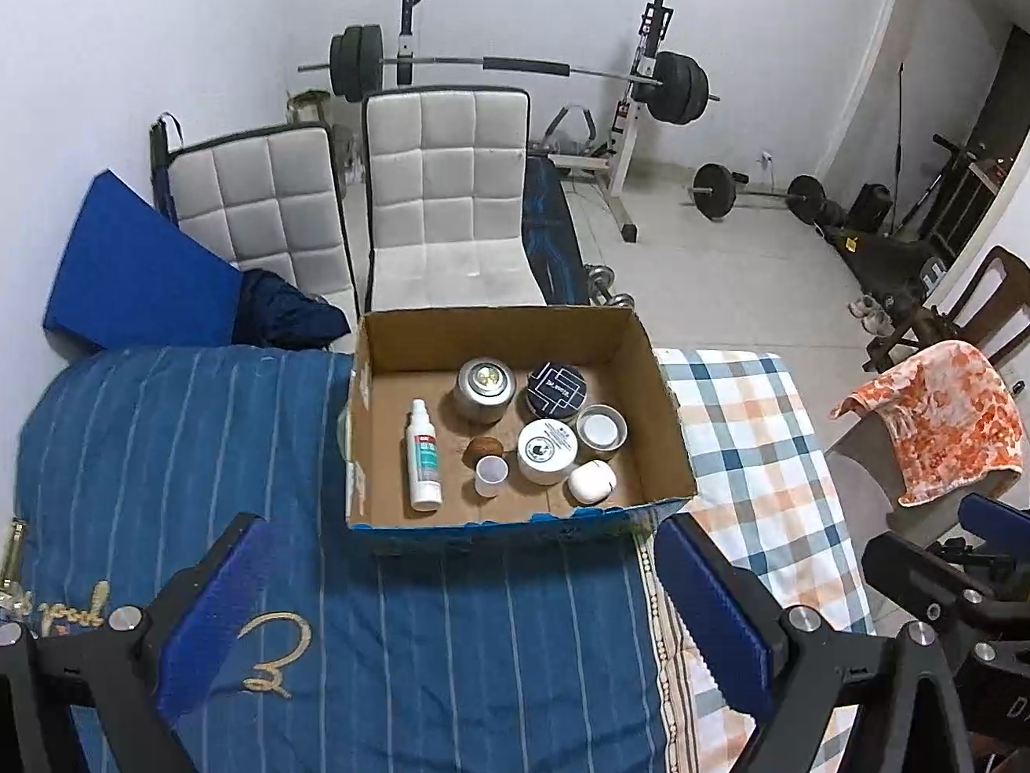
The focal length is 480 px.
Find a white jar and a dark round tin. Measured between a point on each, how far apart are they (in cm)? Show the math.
White jar: pixel (547, 450), depth ≈ 51.2 cm
Dark round tin: pixel (557, 388), depth ≈ 56.4 cm
Gap across the image ≈ 6.9 cm
Depth gap = 56.4 - 51.2 = 5.2 cm
Straight-line distance = √(gap across the image² + depth gap²) = √(6.9² + 5.2²) = 8.6 cm
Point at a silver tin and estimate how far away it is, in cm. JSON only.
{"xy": [484, 387], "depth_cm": 54.2}
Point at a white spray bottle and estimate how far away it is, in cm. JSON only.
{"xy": [425, 455], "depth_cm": 51.0}
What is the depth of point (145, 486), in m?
0.470
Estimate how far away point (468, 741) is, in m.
0.364
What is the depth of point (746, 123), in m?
1.960
